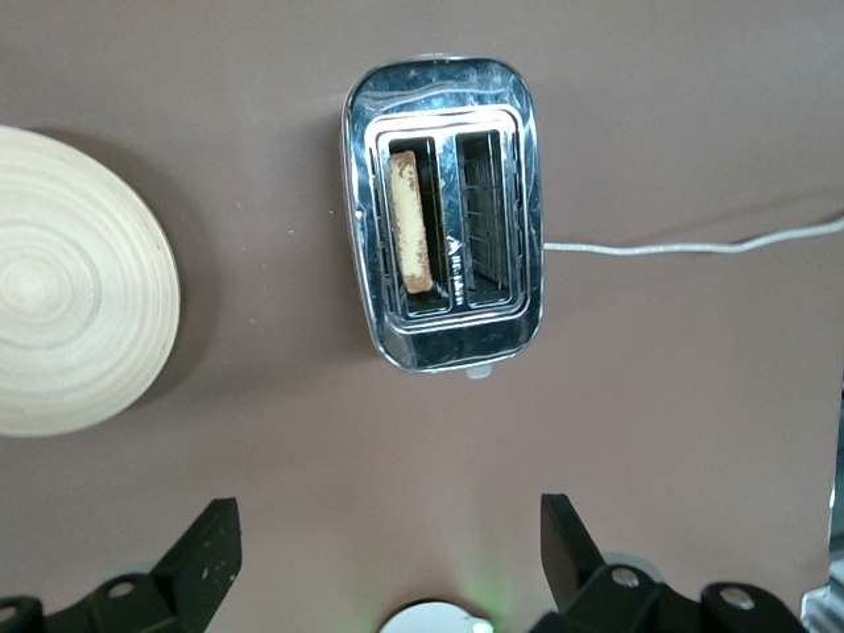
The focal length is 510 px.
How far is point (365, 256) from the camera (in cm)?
40.0
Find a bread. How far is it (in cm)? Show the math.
Position in the image: (413, 219)
Edges: (398, 153), (418, 293)
Span in the image = √((418 - 398)² + (293 - 153)²) = 141 px
Physical span ≈ 11.2 cm
Distance from the camera = focal length × physical span / span in the image = 510 × 11.2 / 141 = 40.5 cm
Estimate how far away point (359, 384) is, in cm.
61.1
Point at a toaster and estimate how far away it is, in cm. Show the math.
Position in the image: (441, 338)
Edges: (430, 56), (460, 368)
Span in the image = √((460 - 430)² + (368 - 56)²) = 313 px
Physical span ≈ 24.4 cm
Distance from the camera = focal length × physical span / span in the image = 510 × 24.4 / 313 = 39.8 cm
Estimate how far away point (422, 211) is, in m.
0.43
